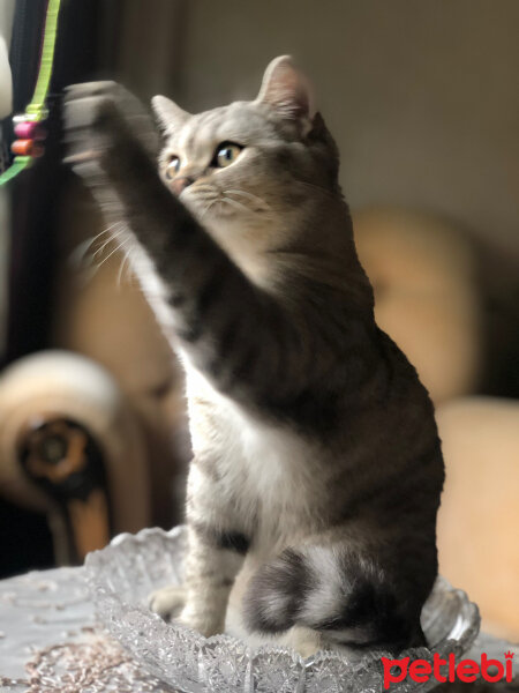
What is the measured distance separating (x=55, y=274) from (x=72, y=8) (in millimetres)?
380

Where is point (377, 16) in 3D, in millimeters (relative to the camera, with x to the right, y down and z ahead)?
(93, -260, 575)

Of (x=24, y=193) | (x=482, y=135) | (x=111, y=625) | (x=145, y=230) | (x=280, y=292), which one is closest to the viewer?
(x=145, y=230)

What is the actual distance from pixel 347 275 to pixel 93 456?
484 mm

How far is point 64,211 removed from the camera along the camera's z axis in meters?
0.79

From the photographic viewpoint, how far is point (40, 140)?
0.61 m

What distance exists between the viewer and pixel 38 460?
865mm

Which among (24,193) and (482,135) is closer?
(482,135)

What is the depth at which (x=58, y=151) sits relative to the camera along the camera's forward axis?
26.5 inches

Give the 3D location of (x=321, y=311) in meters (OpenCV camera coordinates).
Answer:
(0.04, -0.02, 0.44)

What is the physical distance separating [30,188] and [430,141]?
453 mm

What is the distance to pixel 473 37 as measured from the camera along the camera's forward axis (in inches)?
23.4

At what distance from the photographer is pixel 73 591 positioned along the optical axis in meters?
0.70

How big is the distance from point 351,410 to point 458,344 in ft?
0.61

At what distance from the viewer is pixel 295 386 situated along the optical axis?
1.35 ft

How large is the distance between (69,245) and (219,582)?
1.43ft

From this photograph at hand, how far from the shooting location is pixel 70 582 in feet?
2.35

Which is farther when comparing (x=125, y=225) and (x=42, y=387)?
(x=42, y=387)

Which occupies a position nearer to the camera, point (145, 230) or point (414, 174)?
point (145, 230)

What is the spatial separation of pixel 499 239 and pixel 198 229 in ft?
1.17

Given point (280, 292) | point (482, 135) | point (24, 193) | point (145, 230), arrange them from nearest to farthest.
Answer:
point (145, 230) → point (280, 292) → point (482, 135) → point (24, 193)

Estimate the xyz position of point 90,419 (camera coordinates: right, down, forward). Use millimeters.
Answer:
(-197, 85, 848)

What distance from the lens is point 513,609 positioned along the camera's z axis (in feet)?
2.28
